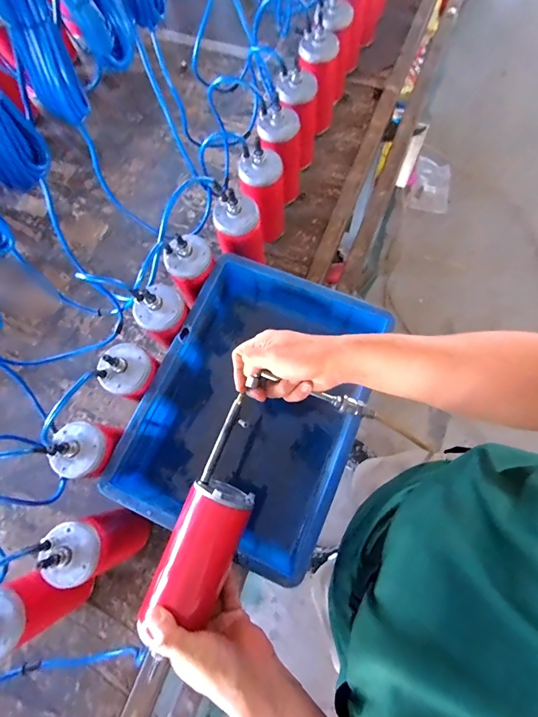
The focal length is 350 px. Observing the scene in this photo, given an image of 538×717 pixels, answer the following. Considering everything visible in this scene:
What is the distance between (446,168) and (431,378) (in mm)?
1584

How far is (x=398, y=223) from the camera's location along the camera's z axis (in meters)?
1.592

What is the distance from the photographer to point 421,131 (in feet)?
3.062

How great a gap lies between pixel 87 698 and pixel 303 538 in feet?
1.401

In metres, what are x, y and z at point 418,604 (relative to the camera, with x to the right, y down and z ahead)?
(0.120, 0.197, 0.284)

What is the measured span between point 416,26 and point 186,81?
626mm

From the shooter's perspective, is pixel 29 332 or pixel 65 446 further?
pixel 29 332

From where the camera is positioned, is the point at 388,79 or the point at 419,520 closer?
the point at 419,520

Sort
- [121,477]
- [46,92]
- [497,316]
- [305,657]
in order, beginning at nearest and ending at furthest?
1. [46,92]
2. [121,477]
3. [305,657]
4. [497,316]

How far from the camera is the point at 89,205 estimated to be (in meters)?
0.794

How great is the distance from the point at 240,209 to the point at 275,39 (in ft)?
1.786

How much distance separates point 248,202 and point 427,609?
0.558 metres

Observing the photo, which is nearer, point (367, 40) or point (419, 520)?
point (419, 520)

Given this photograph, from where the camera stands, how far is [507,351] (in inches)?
13.37

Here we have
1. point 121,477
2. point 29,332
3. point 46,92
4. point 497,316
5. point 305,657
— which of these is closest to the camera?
point 46,92

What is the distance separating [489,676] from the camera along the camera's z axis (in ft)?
0.664

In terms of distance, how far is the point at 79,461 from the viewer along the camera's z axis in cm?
46.8

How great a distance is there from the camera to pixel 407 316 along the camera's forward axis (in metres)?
1.535

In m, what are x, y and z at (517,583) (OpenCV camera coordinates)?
(0.152, 0.137, 0.216)

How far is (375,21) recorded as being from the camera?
2.700 ft

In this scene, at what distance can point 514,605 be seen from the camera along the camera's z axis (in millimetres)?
211

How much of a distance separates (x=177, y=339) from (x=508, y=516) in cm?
44.2

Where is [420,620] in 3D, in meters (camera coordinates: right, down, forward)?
(0.117, 0.201, 0.272)
